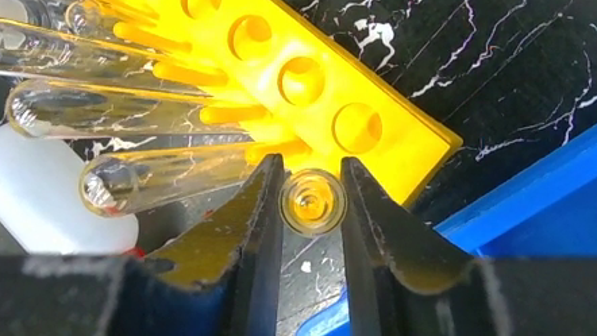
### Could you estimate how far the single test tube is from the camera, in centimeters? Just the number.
13

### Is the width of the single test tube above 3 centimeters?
No.

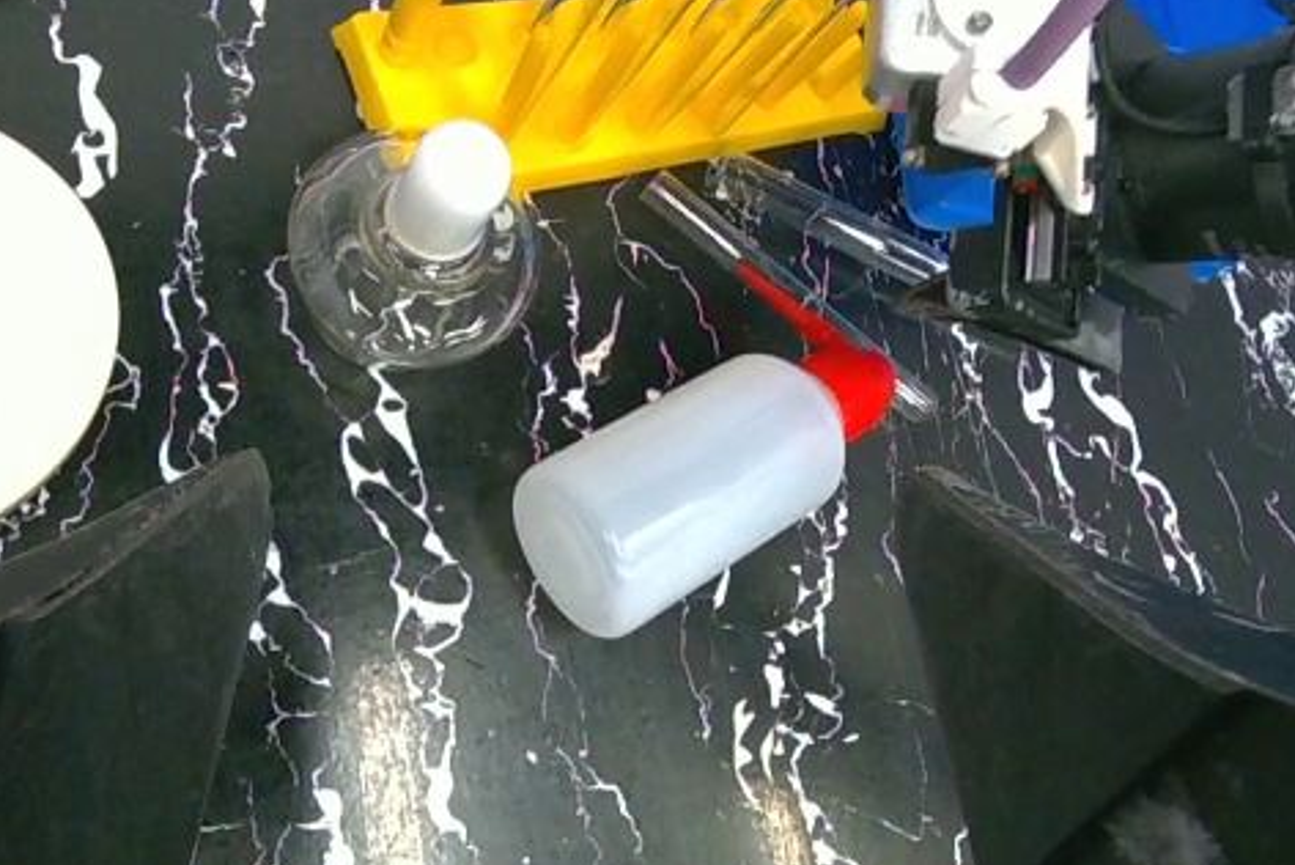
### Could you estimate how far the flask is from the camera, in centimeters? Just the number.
30

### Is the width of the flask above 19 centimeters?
No.

